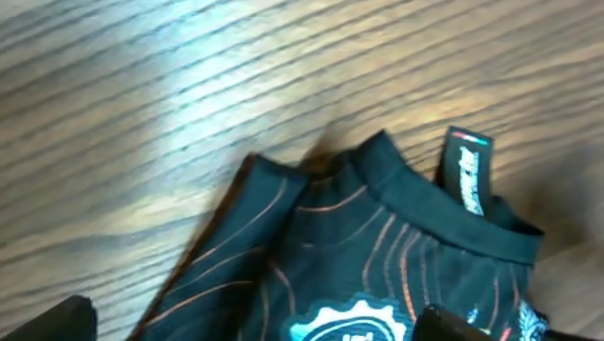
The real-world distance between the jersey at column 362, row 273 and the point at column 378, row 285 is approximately 1 cm.
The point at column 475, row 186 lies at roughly 22 cm from the camera.
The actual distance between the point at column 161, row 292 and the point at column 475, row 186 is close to 15 cm.
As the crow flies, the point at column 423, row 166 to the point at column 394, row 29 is 6 cm.
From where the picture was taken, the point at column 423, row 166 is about 21 cm away.
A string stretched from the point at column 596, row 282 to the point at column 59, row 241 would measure 30 cm.
